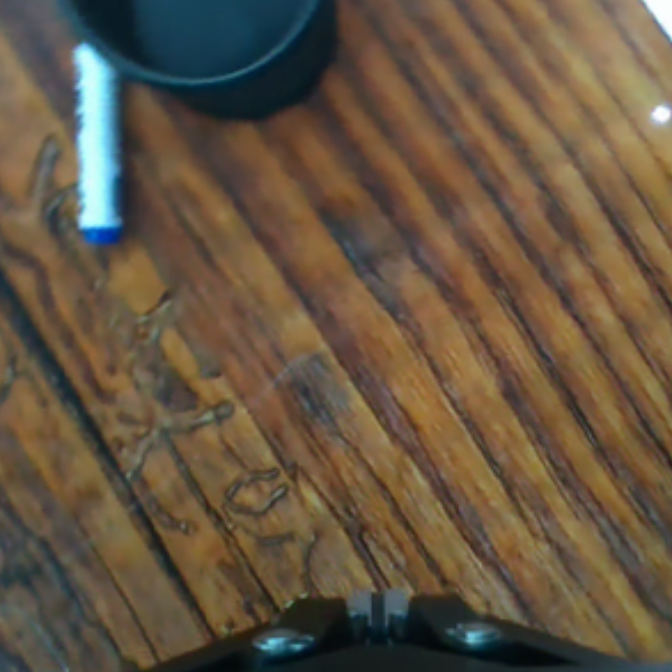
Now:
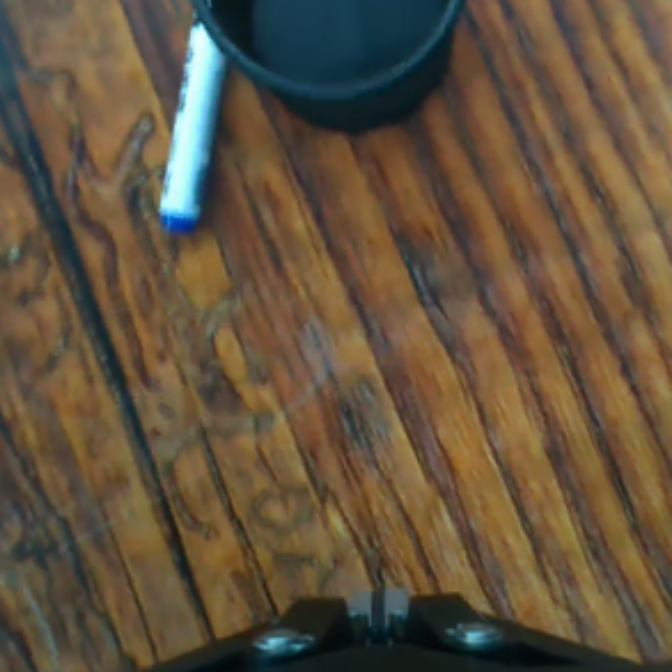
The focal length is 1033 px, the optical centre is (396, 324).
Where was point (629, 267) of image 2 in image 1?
[551, 202]
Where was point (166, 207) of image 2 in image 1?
[86, 223]
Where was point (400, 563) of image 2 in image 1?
[379, 525]
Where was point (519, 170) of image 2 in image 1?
[426, 126]
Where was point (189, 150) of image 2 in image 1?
[98, 164]
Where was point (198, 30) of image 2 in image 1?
[83, 47]
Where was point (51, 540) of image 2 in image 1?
[34, 562]
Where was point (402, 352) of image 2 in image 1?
[347, 323]
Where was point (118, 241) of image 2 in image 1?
[47, 265]
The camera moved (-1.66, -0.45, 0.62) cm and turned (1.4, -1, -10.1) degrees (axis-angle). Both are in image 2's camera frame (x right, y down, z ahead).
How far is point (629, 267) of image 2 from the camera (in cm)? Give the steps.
In image 1: (551, 202)
Lens distortion: small
Without the rotation = (551, 202) rotated by (-1.4, 1, 10.1) degrees = (586, 258)
Parallax in x = 586 - 629 = -43 px
Pixels from centre = 586 - 396 = 190 px
Depth = (focal length * move right - pixels from centre * move ahead) / parallax = (1033 * (-1.66) - 190 * 0.62) / (-43) = (-1714.78 - 117.8) / (-43) = -1832.58 / (-43) = 42.6 cm
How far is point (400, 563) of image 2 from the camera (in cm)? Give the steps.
In image 1: (379, 525)
Lens distortion: small
Without the rotation = (379, 525) rotated by (-1.4, 1, 10.1) degrees = (360, 547)
Parallax in x = 360 - 400 = -40 px
Pixels from centre = 360 - 396 = -36 px
Depth = (focal length * move right - pixels from centre * move ahead) / parallax = (1033 * (-1.66) - (-36) * 0.62) / (-40) = (-1714.78 - (-22.32)) / (-40) = -1692.46 / (-40) = 42.3 cm
